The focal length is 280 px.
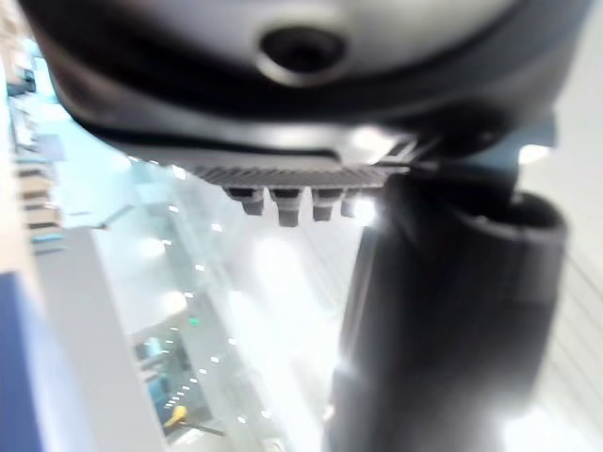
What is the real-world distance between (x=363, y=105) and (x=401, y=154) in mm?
12

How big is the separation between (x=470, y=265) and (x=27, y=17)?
7.8cm

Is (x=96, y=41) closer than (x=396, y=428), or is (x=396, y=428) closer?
(x=96, y=41)

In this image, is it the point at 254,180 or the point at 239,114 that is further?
the point at 254,180

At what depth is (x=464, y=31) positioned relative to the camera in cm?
4.1

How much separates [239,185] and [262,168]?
1.7 cm

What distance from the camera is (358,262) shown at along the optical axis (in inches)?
2.77

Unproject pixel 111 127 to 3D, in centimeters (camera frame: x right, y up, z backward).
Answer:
(-3.6, 2.1, -4.9)

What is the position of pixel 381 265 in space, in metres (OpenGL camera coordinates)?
(0.015, -0.005, -0.061)

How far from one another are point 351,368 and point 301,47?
0.217ft

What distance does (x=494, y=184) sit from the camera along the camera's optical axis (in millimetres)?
53

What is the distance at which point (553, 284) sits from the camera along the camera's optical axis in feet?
0.18

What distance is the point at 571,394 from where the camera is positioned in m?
1.28

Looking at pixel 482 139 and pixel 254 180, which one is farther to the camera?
pixel 254 180

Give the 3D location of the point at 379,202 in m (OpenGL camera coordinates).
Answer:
(0.015, 0.010, -0.065)

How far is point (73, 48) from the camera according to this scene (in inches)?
1.48

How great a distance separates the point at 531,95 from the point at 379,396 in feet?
0.21

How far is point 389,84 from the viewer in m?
0.04

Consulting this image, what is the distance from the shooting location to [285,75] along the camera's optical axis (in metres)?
0.04

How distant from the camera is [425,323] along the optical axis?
5.5 cm
